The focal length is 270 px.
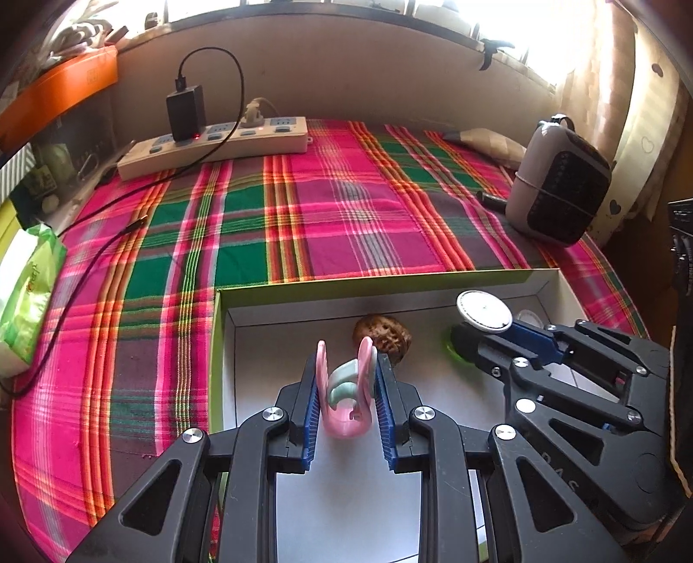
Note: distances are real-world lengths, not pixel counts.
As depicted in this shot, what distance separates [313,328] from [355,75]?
16.82 inches

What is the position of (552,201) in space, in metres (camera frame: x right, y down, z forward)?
(0.207, -0.093, 0.195)

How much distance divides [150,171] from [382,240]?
0.291m

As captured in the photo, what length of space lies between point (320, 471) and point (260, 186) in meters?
0.232

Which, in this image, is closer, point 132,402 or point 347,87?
point 132,402

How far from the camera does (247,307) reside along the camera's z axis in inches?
5.16

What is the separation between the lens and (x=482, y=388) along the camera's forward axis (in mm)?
139

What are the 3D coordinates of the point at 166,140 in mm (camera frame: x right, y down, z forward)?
(-234, -200, 246)

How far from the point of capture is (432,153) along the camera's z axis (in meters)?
0.337

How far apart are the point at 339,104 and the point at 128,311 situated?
0.433 meters

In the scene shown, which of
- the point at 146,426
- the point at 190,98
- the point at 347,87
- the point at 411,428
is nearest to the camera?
the point at 411,428

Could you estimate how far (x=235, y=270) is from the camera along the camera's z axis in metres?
0.168

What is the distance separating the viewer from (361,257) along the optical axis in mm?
188

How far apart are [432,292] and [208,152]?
28.1 cm

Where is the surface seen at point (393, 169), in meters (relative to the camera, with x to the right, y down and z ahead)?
(0.056, -0.145, 0.282)

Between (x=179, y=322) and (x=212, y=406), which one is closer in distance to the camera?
(x=212, y=406)

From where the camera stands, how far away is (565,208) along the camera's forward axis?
7.71 inches

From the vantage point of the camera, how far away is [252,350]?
0.137m

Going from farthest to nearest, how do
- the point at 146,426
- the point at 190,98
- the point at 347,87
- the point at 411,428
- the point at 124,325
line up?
the point at 347,87
the point at 190,98
the point at 124,325
the point at 146,426
the point at 411,428

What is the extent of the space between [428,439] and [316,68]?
48.3 cm

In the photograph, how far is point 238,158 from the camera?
26.2 centimetres

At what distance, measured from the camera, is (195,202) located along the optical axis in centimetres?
20.9

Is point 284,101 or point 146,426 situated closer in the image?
point 146,426
